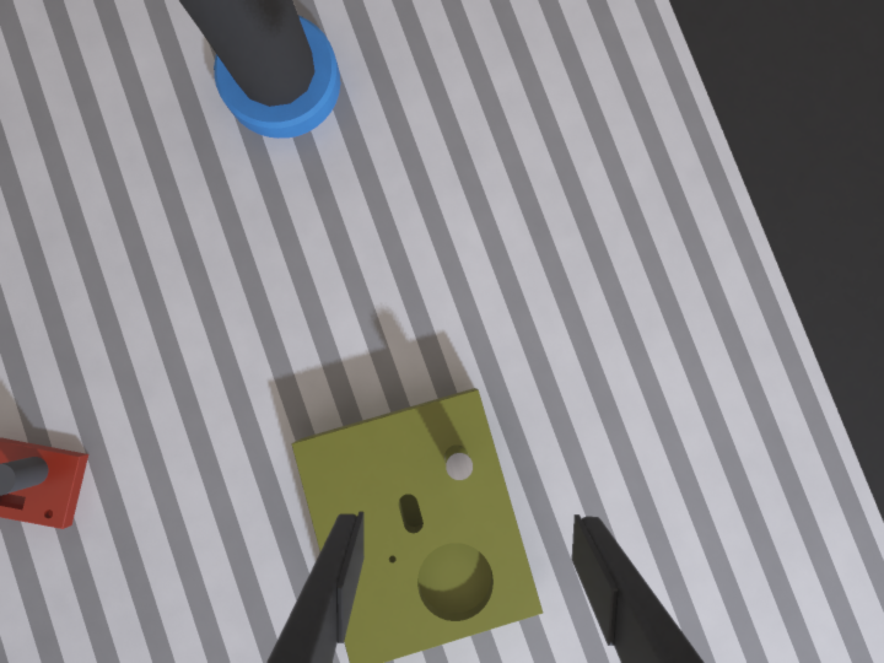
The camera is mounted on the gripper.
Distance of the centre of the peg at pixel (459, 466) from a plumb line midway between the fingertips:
1.3 centimeters
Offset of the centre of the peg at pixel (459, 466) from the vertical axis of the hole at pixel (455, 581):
8.2 centimeters
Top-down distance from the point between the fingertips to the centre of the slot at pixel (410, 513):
5.4 centimeters
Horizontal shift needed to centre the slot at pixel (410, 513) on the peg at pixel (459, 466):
4.9 centimeters
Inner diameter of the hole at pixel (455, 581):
5.1 centimeters
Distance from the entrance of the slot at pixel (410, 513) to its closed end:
1.6 centimeters
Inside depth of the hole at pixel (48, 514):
0.4 centimeters
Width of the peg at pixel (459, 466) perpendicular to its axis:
1.7 centimeters
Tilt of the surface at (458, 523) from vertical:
90 degrees
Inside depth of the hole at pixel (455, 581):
1.1 centimeters
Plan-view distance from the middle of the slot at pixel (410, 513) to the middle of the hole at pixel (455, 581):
5.4 centimeters
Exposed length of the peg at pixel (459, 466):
3.5 centimeters
